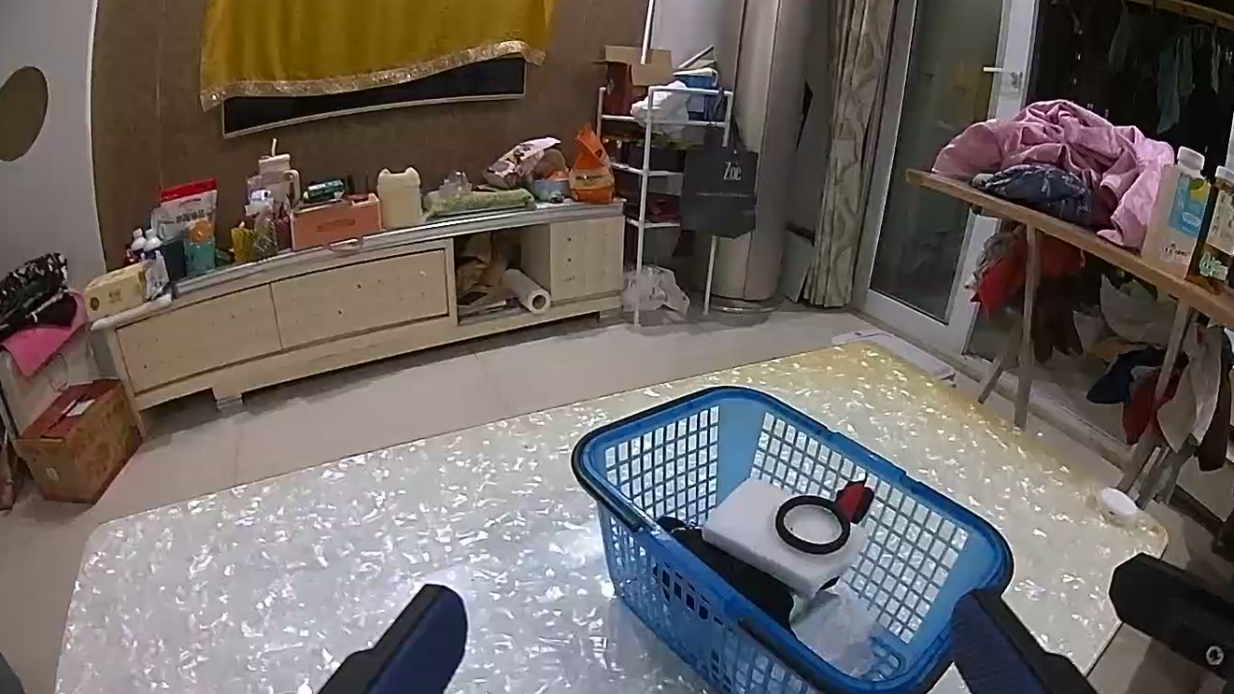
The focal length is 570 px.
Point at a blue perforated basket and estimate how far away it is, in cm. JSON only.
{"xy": [676, 458], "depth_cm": 46.1}
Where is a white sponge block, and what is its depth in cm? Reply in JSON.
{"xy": [739, 526], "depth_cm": 36.5}
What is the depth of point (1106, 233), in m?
0.637
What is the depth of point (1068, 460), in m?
0.690
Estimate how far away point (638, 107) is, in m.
1.635
